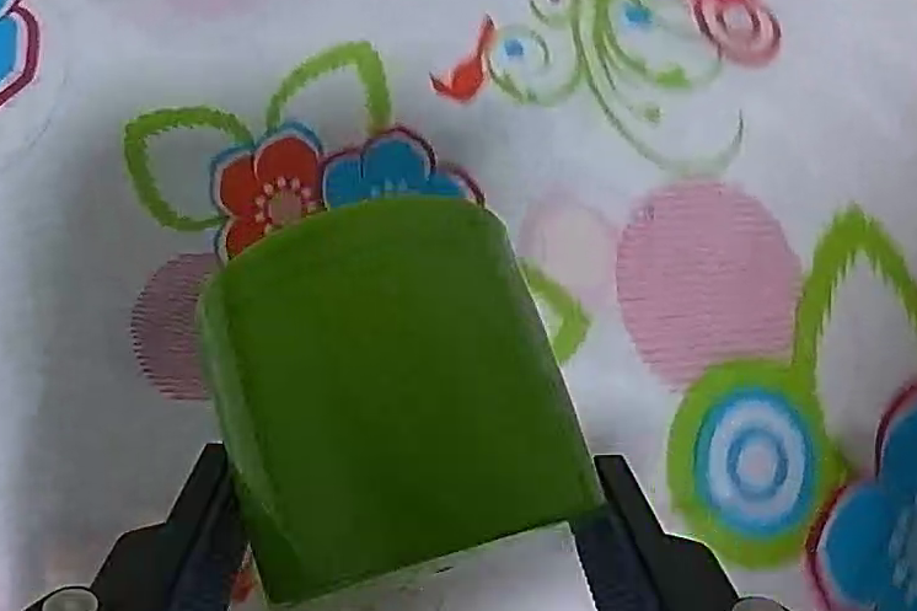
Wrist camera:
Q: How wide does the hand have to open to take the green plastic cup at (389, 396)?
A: Approx. 47 mm
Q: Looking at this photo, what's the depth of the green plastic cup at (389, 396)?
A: Approx. 89 mm
